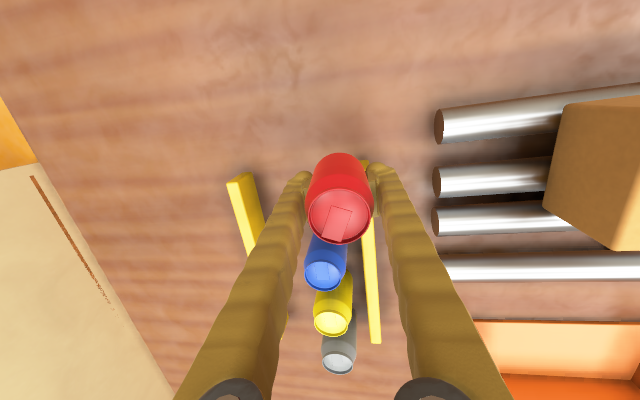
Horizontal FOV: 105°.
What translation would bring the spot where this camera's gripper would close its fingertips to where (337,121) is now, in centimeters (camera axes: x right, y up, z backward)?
(0.0, 8.0, -4.8)

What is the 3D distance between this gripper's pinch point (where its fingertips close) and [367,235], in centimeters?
8.0

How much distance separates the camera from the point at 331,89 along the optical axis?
26.9cm

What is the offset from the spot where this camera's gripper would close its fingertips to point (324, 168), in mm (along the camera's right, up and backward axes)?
(-17, 13, 53)

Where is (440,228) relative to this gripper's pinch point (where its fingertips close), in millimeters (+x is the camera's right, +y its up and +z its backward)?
(116, -43, -43)

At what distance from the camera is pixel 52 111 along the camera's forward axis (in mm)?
329

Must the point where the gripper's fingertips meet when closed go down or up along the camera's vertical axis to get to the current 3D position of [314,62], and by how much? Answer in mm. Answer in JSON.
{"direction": "up", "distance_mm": 136}

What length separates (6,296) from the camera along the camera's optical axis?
1269mm

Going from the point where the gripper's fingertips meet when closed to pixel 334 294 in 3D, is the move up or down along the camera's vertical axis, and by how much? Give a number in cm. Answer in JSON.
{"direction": "down", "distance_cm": 12.6}

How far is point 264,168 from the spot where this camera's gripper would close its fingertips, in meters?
0.13

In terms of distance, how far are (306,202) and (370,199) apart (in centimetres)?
4.2

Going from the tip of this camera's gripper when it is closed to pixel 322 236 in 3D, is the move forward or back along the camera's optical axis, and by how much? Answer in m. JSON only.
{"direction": "back", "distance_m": 0.071}

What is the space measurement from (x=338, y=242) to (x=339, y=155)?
3.07 inches

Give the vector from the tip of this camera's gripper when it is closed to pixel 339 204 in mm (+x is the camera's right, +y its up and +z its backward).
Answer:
(-8, -13, 80)

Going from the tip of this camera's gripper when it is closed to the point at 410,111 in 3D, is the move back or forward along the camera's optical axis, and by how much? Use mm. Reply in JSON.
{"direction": "forward", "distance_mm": 33}

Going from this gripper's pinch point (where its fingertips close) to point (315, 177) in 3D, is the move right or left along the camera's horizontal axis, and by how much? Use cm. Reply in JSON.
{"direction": "left", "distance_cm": 2.3}

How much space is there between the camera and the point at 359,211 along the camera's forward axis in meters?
0.15

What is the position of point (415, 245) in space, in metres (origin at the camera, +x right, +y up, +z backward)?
(0.042, -0.020, -0.107)

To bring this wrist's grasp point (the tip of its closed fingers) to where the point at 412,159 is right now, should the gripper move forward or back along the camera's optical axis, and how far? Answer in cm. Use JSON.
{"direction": "forward", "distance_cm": 5.3}

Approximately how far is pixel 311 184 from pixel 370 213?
4.5 cm
